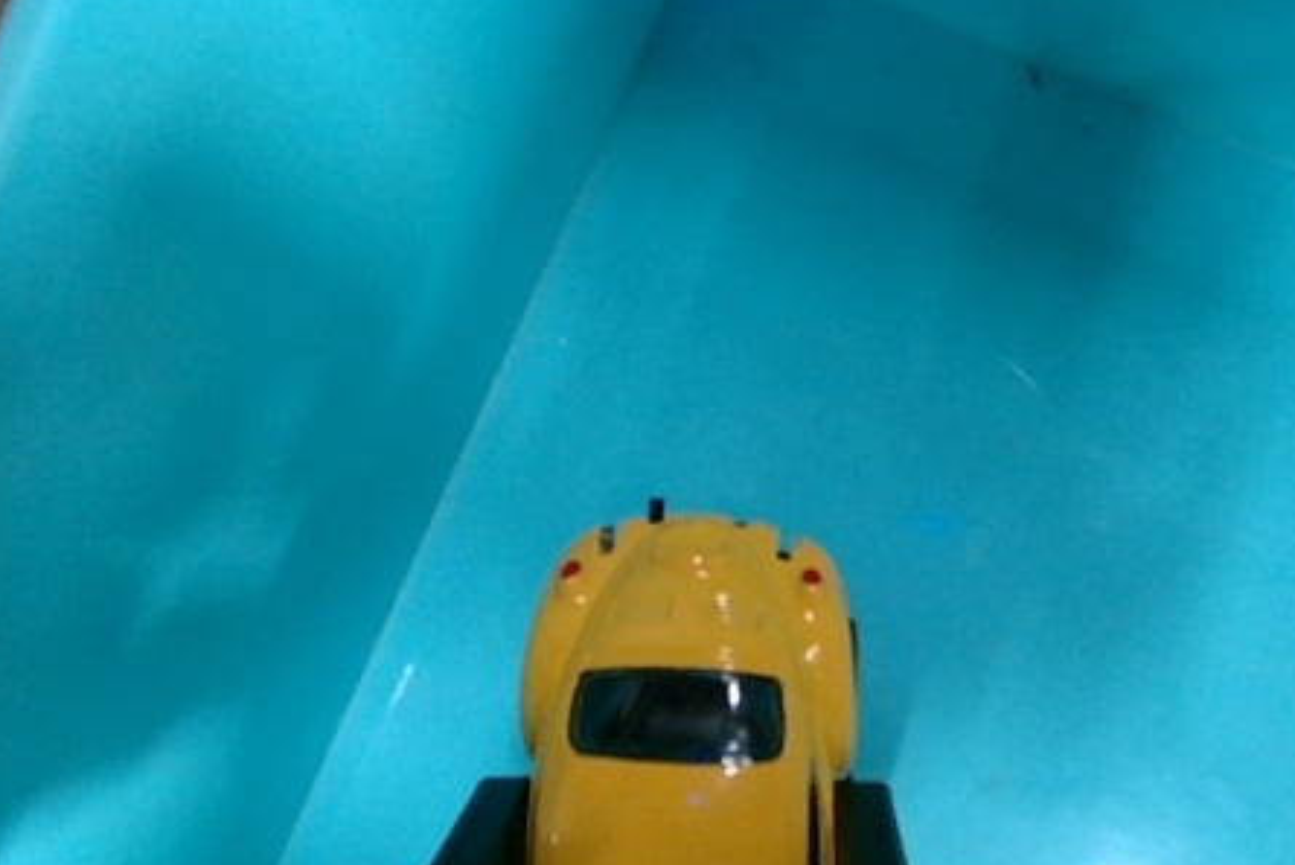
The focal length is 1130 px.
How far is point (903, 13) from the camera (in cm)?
18.3
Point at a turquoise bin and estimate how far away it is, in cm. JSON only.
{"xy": [1095, 182], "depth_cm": 17.7}
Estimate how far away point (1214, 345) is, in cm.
17.2
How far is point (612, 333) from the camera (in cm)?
19.0
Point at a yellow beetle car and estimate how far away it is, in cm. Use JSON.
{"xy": [688, 665], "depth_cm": 13.8}
